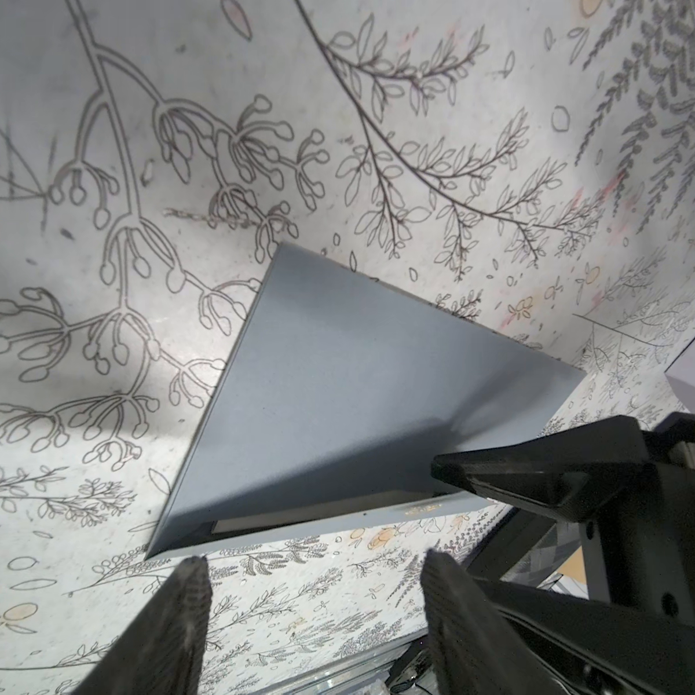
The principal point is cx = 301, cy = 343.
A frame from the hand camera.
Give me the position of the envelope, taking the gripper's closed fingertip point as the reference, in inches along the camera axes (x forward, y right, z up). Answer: (1.5, 0.5, 1.7)
